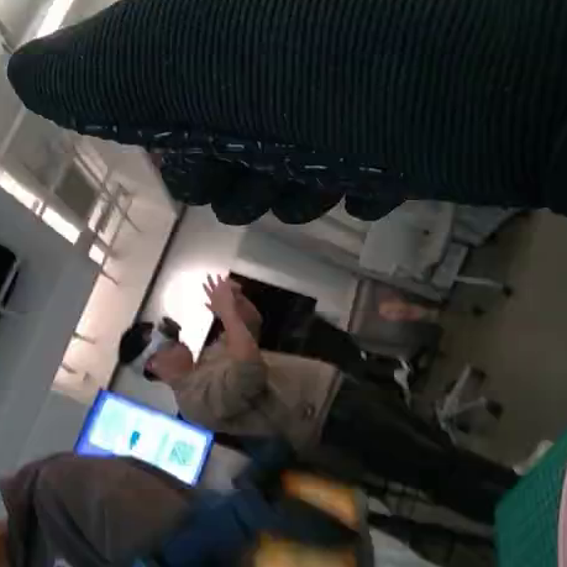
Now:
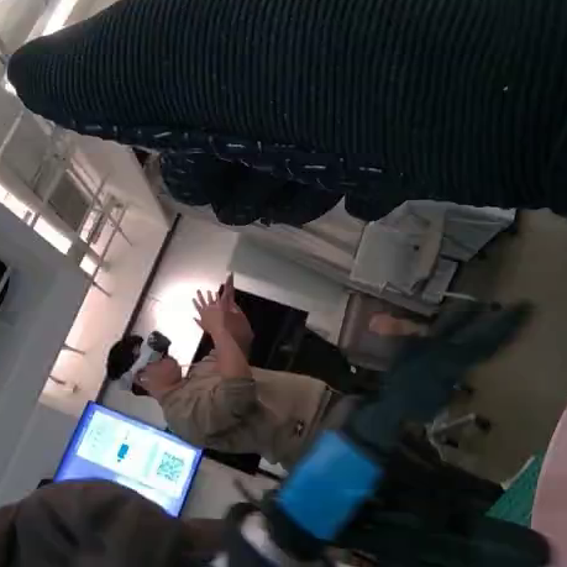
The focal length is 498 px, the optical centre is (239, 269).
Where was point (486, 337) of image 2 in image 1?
moved
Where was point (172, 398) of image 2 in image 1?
[183, 383]
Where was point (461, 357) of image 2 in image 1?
moved
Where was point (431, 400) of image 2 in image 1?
moved
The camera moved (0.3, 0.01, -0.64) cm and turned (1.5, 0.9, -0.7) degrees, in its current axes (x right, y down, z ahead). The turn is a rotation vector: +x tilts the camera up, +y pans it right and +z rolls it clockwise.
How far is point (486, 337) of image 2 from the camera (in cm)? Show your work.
Match in image 1: it moved, so can't triangulate
Estimated depth ≈ 22.2 cm
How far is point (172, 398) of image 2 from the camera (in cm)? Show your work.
Match in image 1: (183, 383)
Lens distortion: small
With the camera's turn undone = (183, 383) rotated by (-1.5, -0.9, 0.7) degrees = (173, 396)
Shift in y = 396 - 398 = -2 px, too small to triangulate
Estimated depth ≈ 136.7 cm
